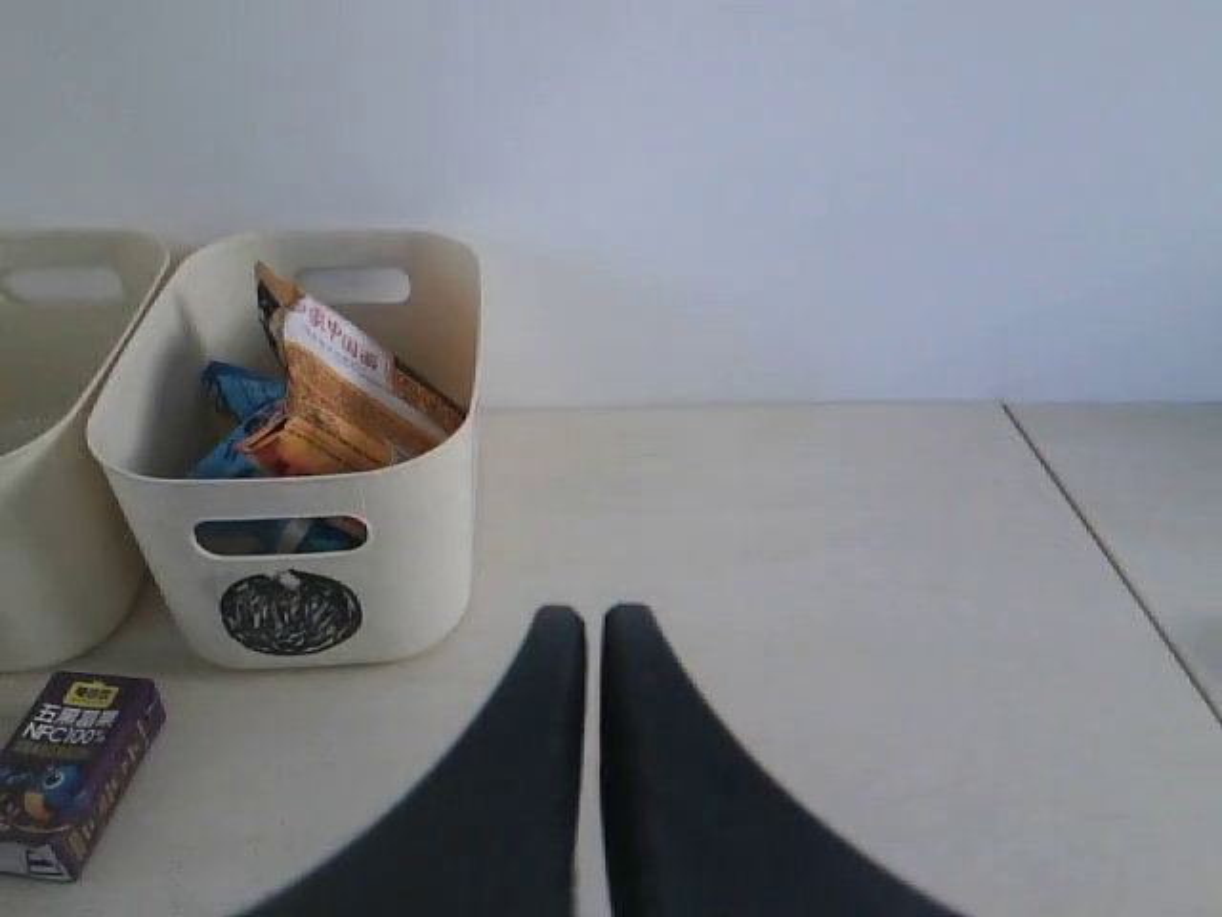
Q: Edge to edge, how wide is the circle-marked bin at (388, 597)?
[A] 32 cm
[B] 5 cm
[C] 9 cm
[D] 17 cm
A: [D]
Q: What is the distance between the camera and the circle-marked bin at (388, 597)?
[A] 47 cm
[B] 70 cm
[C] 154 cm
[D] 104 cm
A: [A]
